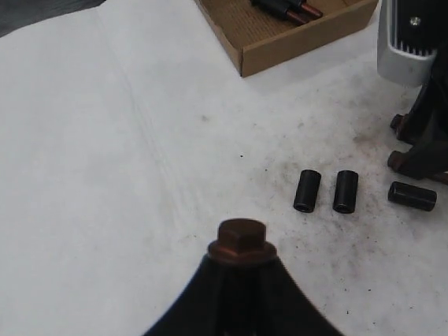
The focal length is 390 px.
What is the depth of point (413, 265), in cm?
31.5
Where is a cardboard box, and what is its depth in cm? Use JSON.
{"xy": [294, 35], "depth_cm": 37.8}
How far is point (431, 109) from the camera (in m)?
0.289
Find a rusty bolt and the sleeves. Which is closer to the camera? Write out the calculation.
Rusty bolt: pixel (242, 237), depth ≈ 10.5 cm
Sleeves: pixel (308, 191), depth ≈ 32.9 cm
Depths: 10.5 < 32.9
Closer: rusty bolt
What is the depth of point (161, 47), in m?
0.420
